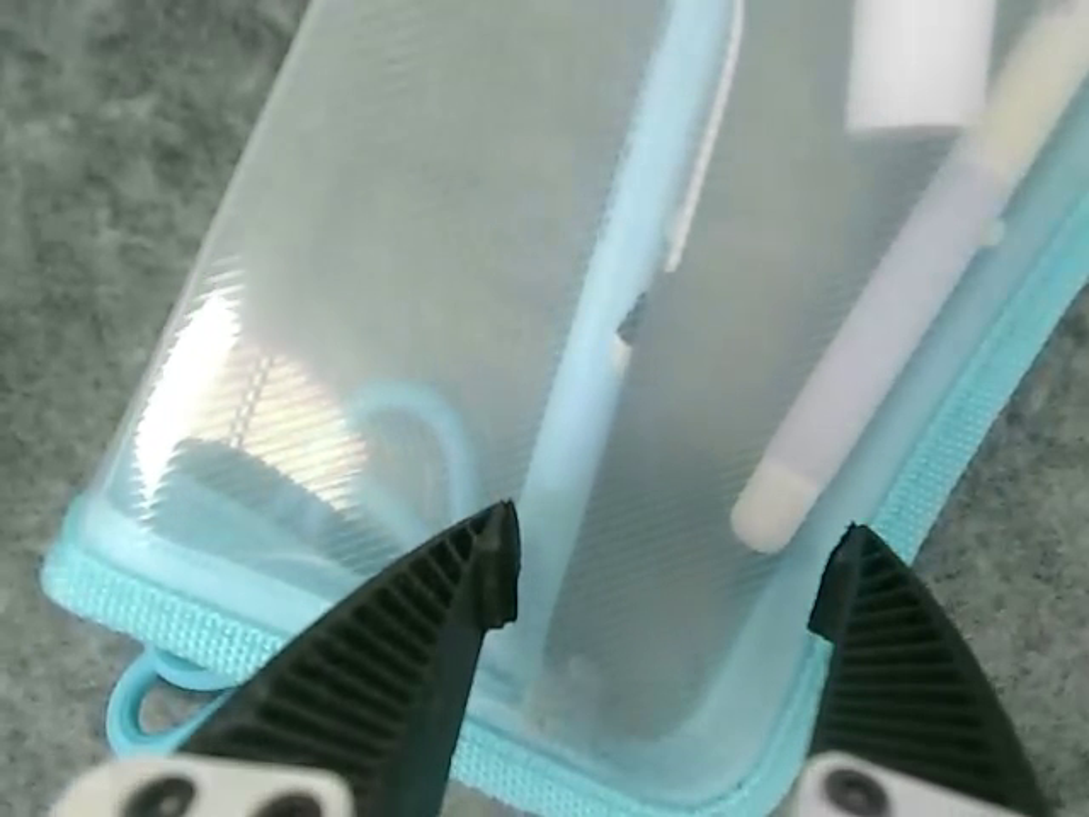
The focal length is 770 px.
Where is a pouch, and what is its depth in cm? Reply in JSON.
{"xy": [392, 290], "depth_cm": 13.3}
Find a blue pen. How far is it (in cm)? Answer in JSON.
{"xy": [594, 373], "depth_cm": 13.8}
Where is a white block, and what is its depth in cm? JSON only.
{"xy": [921, 60], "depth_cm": 13.0}
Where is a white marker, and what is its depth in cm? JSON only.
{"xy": [883, 341], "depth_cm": 14.0}
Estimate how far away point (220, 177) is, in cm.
12.7
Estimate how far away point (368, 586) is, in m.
0.104
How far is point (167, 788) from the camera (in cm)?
7.1
